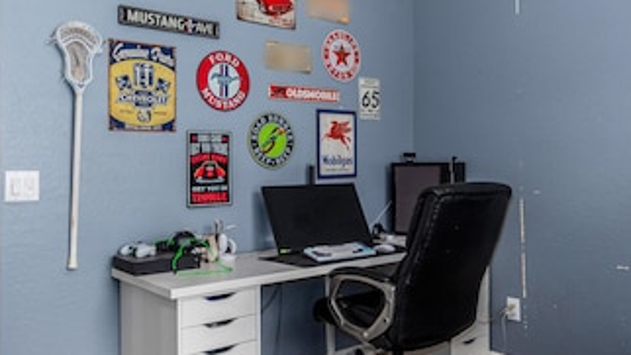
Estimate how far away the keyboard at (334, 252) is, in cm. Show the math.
Endpoints: (304, 255), (374, 249)
Physical span ≈ 33.7 cm
Span in pixels = √((374 - 304)² + (255 - 249)²) = 70 px
Focal length ≈ 580 px
Distance from the camera = focal length × physical span / span in pixels = 580 × 33.7 / 70 = 279.2 cm
